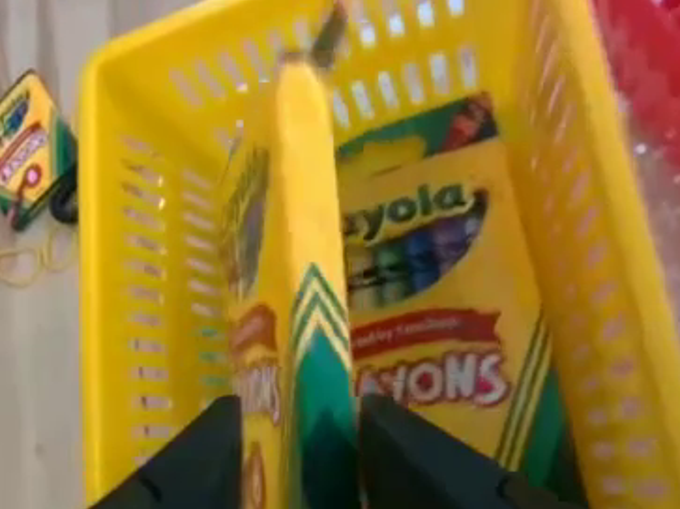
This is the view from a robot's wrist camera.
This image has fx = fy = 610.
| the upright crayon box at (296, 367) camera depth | 10.2 centimeters. |
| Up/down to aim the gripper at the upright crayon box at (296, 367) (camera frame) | Up. |
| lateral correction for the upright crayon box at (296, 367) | Left 0.4 centimeters. |
